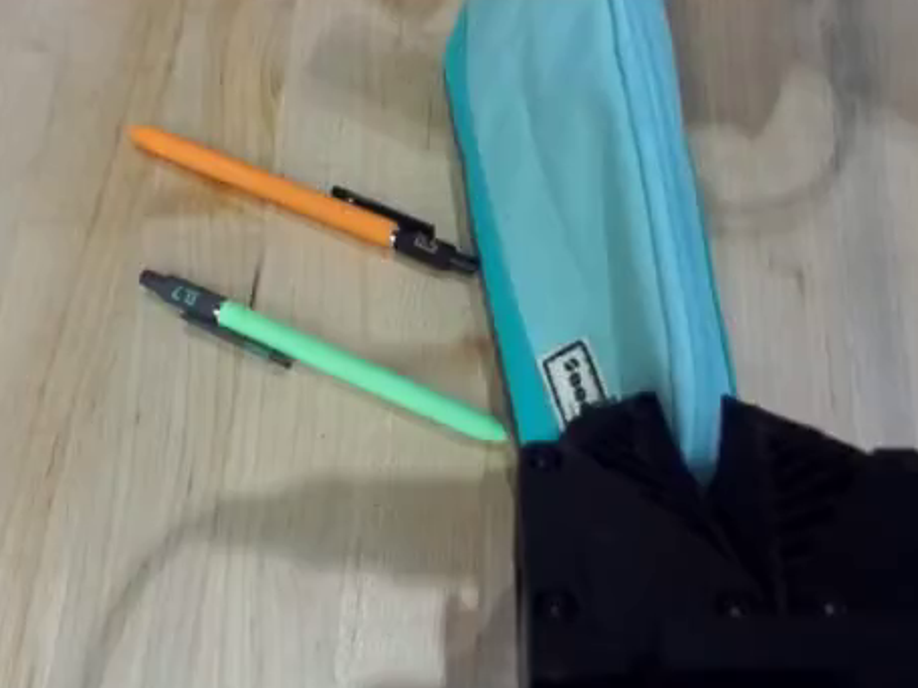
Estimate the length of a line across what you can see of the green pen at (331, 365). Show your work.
Real size ≈ 14.5 cm
Edge pixels: (140, 281), (502, 441)
Apparent size = √((502 - 140)² + (441 - 281)²) = 396 px
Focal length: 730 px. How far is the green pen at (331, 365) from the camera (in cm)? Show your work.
Depth = focal length × real size / apparent size = 730 × 14.5 / 396 = 26.7 cm
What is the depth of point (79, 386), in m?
0.26
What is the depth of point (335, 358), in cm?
26.3
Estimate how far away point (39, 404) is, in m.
0.26
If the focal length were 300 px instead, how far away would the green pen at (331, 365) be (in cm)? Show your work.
Depth = focal length × real size / apparent size = 300 × 14.5 / 396 = 11.0 cm
